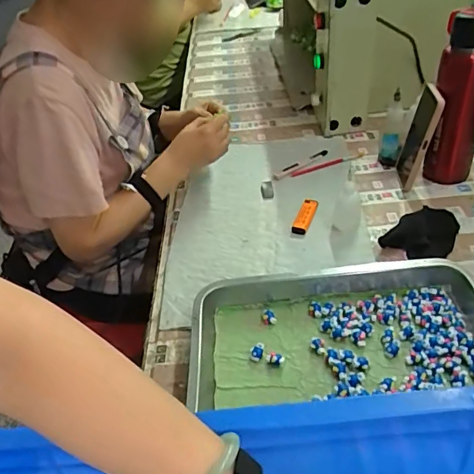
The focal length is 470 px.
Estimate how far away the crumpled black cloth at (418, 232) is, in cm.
70.5
